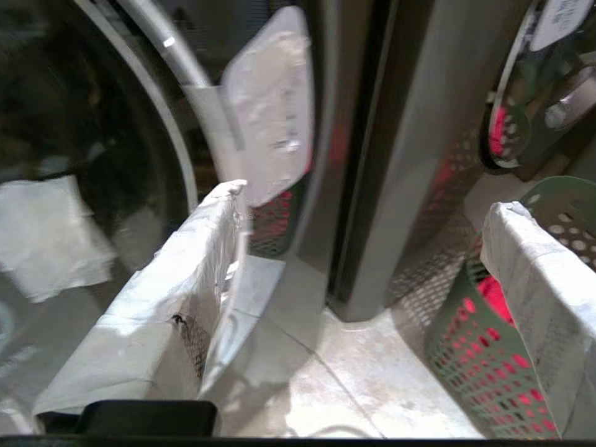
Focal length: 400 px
Is the point at 411,361 less than 2000mm away from where the picture was taken? Yes or no? Answer: yes
Roughly how far is the point at 577,218 from the point at 321,367 in the actual scene? Report lengths in millimeters. Answer: Measured point to point, the point at 577,218 and the point at 321,367 are 456mm apart.
How far back from the lens is the point at 577,218? Report lengths in millimeters. Answer: Relative to the camera, the point at 577,218 sits at a depth of 541mm.
Which would the camera see as farther away: the point at 321,367 or the point at 388,125? Answer: Comparing the point at 388,125 and the point at 321,367, the more distant object is the point at 321,367.
Checking: how far is the point at 585,159 from my camera right now? Report lengths in millimeters. Answer: Measured from the camera, the point at 585,159 is 725mm away.
